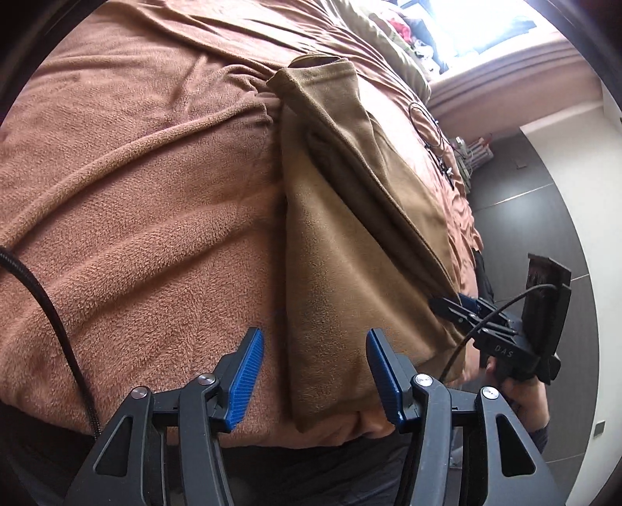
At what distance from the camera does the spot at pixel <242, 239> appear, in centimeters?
13.3
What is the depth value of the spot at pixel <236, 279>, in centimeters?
12.4
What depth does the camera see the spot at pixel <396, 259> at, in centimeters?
18.0
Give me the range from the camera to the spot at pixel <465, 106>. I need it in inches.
45.2
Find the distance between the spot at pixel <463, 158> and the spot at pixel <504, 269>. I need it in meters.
0.828
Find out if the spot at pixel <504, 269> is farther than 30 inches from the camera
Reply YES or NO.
YES
